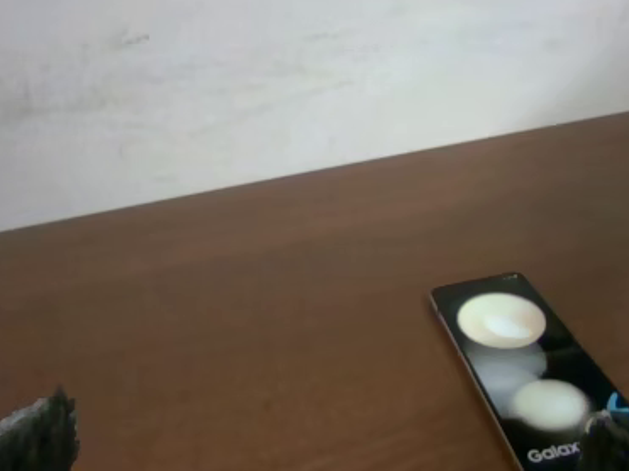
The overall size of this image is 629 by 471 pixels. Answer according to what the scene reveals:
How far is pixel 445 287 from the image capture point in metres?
0.398

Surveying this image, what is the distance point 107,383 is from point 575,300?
0.323 meters

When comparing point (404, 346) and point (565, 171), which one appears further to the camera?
point (565, 171)

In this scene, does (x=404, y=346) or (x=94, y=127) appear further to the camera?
(x=94, y=127)

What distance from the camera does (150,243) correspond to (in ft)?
1.745

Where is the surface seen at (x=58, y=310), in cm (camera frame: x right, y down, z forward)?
(-20.7, 6.1, 45.3)

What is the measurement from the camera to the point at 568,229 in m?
0.452

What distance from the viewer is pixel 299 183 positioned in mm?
602

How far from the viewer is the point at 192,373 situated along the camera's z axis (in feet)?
1.204

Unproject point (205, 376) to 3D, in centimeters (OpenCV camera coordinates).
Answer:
(-7.0, 9.2, 36.2)

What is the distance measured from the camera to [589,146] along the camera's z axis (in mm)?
586

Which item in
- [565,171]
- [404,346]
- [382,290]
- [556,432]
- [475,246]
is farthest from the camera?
[565,171]

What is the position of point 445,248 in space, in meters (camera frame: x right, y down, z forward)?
(0.108, 0.011, 0.452)

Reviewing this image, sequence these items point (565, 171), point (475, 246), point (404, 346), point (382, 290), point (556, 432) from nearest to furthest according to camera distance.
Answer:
1. point (556, 432)
2. point (404, 346)
3. point (382, 290)
4. point (475, 246)
5. point (565, 171)

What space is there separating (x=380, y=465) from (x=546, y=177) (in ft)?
1.213

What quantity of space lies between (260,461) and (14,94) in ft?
1.428

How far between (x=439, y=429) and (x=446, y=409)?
0.015 m

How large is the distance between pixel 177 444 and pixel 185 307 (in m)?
0.134

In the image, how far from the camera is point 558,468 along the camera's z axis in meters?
0.260

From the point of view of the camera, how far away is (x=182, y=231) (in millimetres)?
544

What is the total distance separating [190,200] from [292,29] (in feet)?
0.684

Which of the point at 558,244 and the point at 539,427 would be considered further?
the point at 558,244

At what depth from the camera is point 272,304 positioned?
0.420 metres
